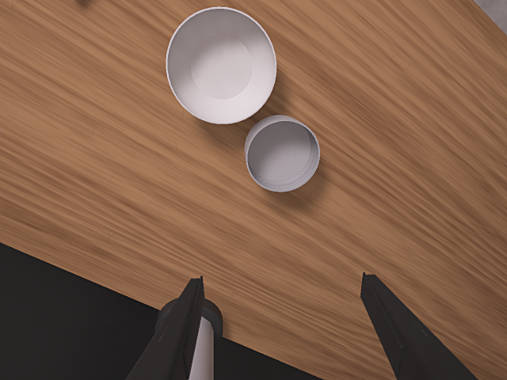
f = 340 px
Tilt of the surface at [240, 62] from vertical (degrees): 90°
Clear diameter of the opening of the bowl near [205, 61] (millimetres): 100 mm
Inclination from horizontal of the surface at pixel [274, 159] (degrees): 0°
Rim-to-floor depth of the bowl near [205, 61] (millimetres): 27 mm
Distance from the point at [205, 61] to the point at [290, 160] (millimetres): 139 mm
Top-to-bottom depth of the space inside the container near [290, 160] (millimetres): 28 mm
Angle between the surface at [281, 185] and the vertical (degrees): 2°
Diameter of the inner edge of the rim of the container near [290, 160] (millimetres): 75 mm
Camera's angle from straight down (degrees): 23°
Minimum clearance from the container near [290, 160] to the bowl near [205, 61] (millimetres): 15 mm
